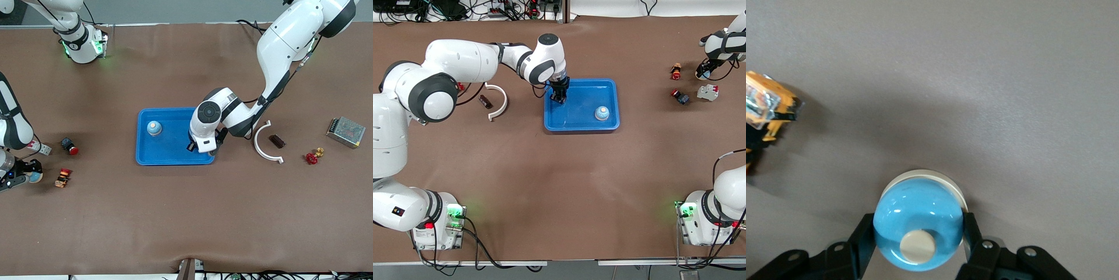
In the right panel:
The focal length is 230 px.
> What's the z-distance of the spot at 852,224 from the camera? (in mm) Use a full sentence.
The estimated depth of the spot at 852,224 from the camera is 165 mm.
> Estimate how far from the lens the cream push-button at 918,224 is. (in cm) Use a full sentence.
The z-distance from the camera to the cream push-button at 918,224 is 12.5 cm.
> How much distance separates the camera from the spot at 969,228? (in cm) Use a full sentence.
The spot at 969,228 is at a depth of 13.2 cm.
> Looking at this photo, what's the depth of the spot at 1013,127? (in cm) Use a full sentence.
Looking through the camera, the spot at 1013,127 is about 15.6 cm away.
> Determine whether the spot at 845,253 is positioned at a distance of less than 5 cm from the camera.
No.
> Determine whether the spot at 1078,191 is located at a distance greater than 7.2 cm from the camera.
Yes.
